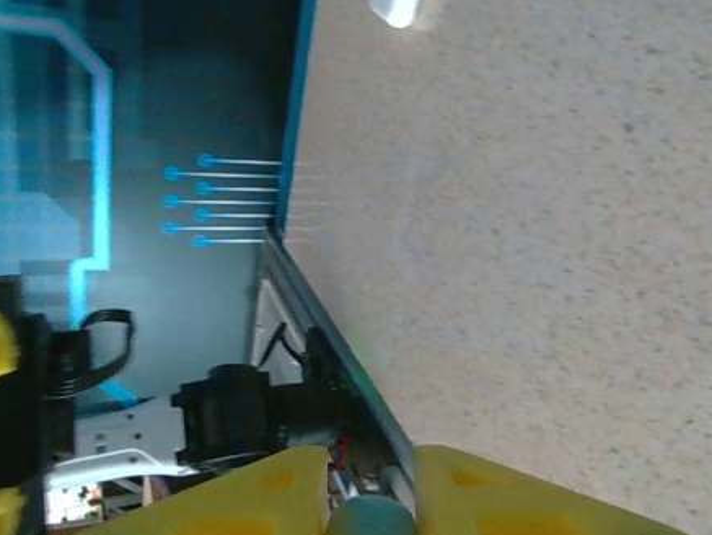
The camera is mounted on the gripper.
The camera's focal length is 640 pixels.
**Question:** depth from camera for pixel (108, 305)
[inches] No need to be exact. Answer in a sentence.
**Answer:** Relative to the camera, pixel (108, 305) sits at a depth of 32 inches.

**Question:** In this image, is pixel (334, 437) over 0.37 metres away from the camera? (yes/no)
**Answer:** Yes.

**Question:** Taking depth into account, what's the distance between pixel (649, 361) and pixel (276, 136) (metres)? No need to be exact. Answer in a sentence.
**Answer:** The estimated distance from pixel (276, 136) to pixel (649, 361) is 0.59 metres.

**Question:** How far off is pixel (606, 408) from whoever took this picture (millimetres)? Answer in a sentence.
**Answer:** Along the camera's viewing axis, pixel (606, 408) is 313 millimetres out.

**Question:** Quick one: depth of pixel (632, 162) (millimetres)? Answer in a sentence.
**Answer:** In this image, the depth of pixel (632, 162) is roughly 291 millimetres.

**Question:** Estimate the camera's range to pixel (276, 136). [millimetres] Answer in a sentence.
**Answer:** From the viewpoint of this photo, pixel (276, 136) is 793 millimetres away.

